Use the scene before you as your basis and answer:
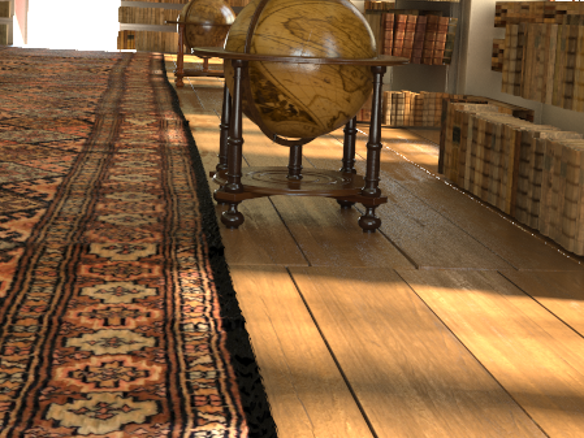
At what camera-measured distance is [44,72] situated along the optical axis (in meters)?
18.8

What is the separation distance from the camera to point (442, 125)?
346 inches

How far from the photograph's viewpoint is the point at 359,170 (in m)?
9.07

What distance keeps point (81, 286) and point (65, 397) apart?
55.4 inches

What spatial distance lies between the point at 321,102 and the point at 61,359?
2898 mm

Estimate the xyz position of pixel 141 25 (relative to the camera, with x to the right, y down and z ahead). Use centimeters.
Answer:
(-392, -503, 2971)

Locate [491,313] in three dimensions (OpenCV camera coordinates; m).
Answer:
(0.84, 0.40, 4.91)

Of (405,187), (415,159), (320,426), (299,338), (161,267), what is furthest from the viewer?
(415,159)

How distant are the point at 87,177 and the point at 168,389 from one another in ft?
14.5

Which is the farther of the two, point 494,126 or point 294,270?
point 494,126

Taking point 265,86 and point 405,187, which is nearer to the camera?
point 265,86

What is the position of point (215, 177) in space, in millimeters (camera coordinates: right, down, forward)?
(-452, -247, 6790)

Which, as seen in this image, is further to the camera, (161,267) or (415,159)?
(415,159)

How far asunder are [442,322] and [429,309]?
17 centimetres

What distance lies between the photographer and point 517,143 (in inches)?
277

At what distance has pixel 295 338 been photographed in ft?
14.4

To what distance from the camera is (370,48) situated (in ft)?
21.4

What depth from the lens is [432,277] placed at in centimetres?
553

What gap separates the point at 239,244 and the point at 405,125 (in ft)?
22.4

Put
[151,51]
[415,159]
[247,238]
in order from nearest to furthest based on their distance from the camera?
[247,238], [415,159], [151,51]

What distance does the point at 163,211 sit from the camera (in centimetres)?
672

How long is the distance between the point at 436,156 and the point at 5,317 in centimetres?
644

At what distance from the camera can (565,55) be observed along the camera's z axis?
7.26 metres
